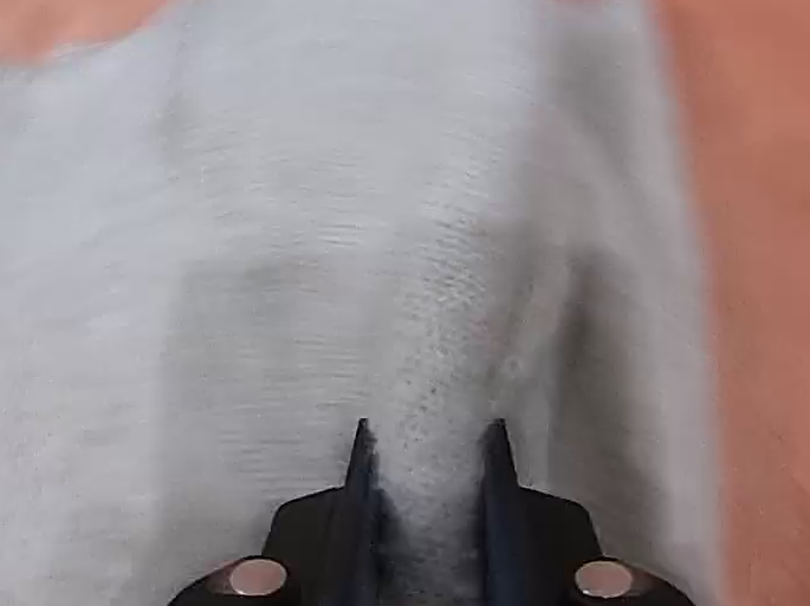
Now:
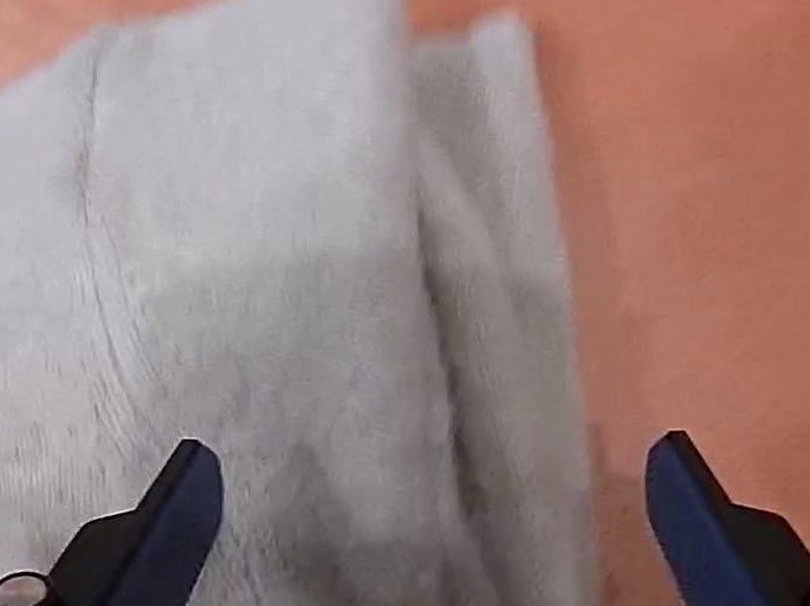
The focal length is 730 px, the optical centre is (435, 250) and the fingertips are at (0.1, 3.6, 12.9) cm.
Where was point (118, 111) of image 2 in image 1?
[213, 68]
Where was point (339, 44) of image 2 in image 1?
[472, 0]
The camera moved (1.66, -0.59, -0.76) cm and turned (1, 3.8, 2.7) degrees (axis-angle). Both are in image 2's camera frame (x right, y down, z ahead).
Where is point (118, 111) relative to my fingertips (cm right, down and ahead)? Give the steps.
Match in image 1: (213, 68)
Lens distortion: too large to triangulate
Estimated depth ≈ 17.6 cm
Right of the camera ≈ -8.3 cm
Down from the camera ≈ -3.6 cm
From the fingertips = (right, down, depth) − fingertips = (-8.3, -3.6, 17.6) − (0.1, 3.6, 12.9) = (-8.4, -7.2, 4.7) cm
Would the fingertips close on that exact spot? no
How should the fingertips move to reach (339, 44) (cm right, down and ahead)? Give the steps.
Match in image 1: (472, 0)
Lens distortion: small
Without the rotation = (472, 0) rotated by (-1, -3.8, -2.7) degrees = (412, 14)
Disparity in x = 412 − 339 = 73 px
Pixels from centre = 412 − 435 = -23 px
Depth = (focal length × move right − pixels from centre × move ahead) ÷ disparity = (730 × 1.66 − (-23) × (-0.76)) ÷ 73 = (1211.8 − 17.48) ÷ 73 = 1194.32 ÷ 73 = 16.4 cm
Right of the camera ≈ -2.2 cm
Down from the camera ≈ -4.8 cm
From the fingertips = (right, down, depth) − fingertips = (-2.2, -4.8, 16.4) − (0.1, 3.6, 12.9) = (-2.3, -8.4, 3.5) cm
Would the fingertips close on that exact spot? no
